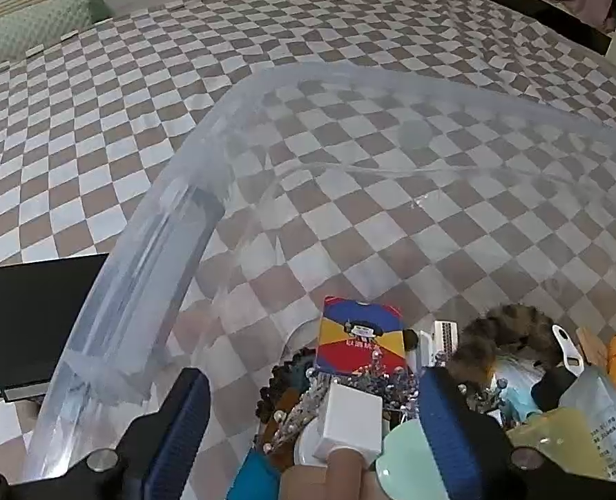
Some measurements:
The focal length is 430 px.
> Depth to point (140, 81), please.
57.8 cm
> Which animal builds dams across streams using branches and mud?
A beaver.
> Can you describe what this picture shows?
A clear bin holding a jumble of small items, including a red, blue and yellow box and a white cube, sits on a brown and white checked cloth, with dark gripper fingers at the bottom edge.
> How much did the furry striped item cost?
I can't tell its price from a photo.
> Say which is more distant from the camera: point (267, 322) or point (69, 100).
Point (69, 100)
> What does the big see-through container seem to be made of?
It seems to be made of clear plastic.
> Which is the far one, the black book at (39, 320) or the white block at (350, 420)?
The black book
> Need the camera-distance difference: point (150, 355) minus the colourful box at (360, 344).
-14.5 cm
